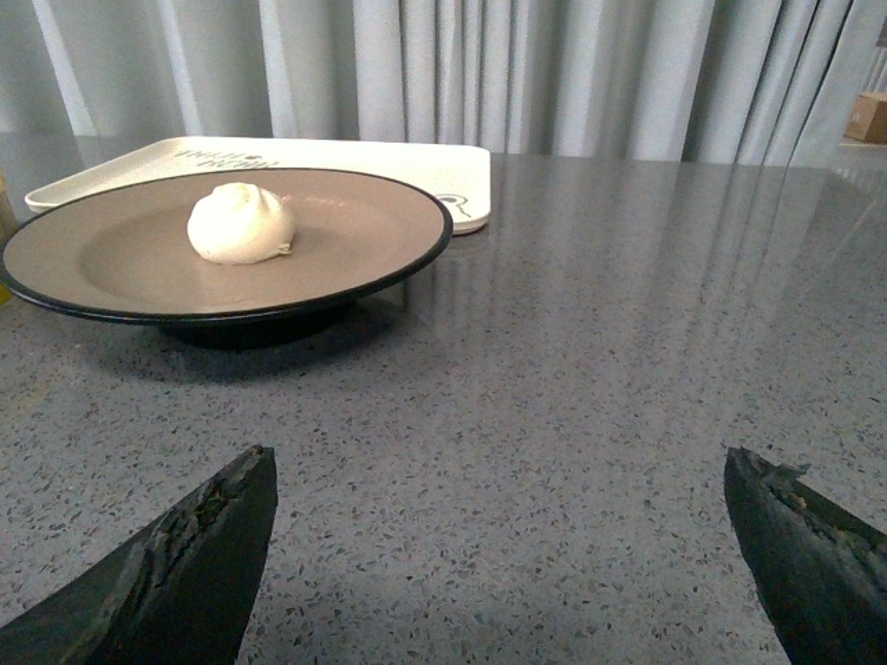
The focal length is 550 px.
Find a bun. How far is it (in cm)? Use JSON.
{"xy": [241, 222], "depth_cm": 28.9}
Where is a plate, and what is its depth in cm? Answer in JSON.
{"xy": [388, 270], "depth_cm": 24.3}
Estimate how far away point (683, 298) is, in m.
0.335
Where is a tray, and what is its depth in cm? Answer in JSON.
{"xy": [416, 164], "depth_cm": 59.7}
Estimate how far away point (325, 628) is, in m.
0.150
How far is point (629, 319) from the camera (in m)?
0.310
